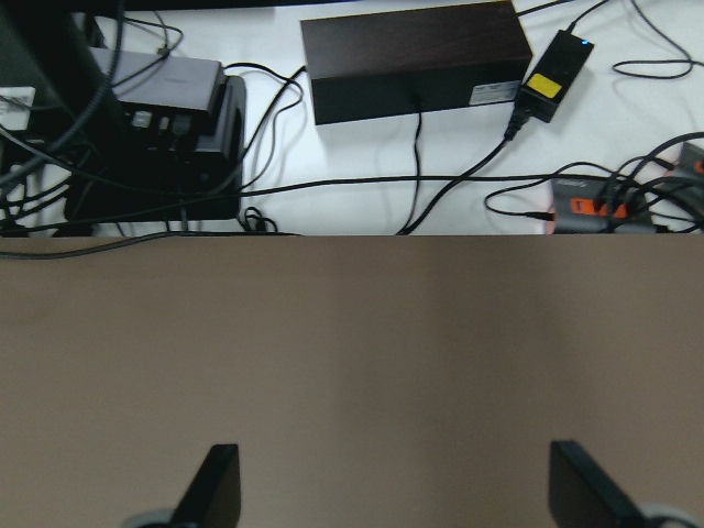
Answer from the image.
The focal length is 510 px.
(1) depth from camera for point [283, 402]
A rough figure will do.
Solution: 0.37 metres.
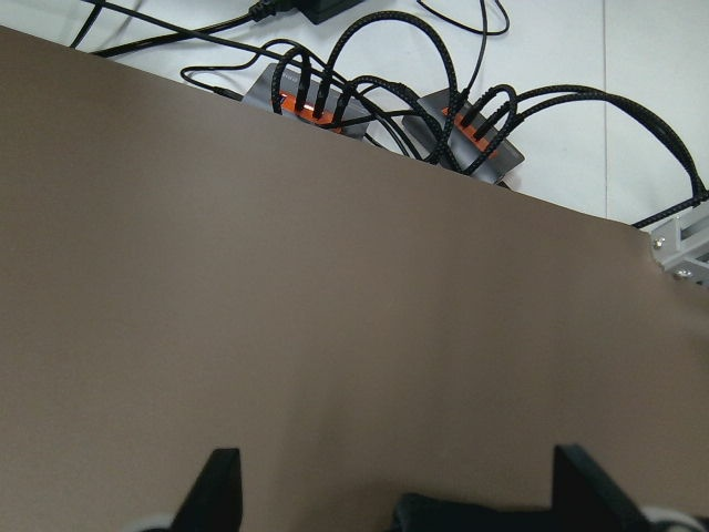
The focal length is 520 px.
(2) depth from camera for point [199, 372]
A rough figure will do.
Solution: 0.26 metres.
